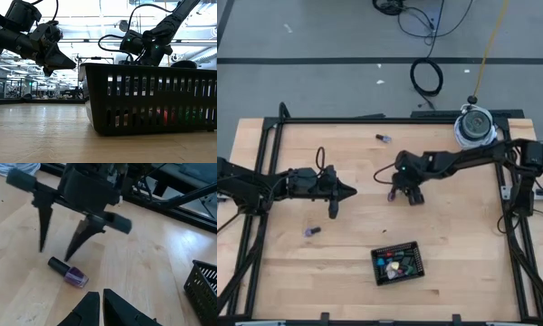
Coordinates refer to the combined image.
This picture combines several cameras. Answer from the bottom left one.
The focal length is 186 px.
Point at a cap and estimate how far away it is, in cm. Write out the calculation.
Position in the image: (56, 264)
Edge pixels: (48, 259), (67, 272)
Size in pixels = sqrt((67 - 48)**2 + (272 - 259)**2) = 23 px
Physical size ~ 3.3 cm
Distance = focal length * physical size / size in pixels = 186 * 3.3 / 23 = 26.7 cm
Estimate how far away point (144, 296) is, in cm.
28.7
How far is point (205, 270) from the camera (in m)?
0.304
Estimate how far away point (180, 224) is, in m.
0.555
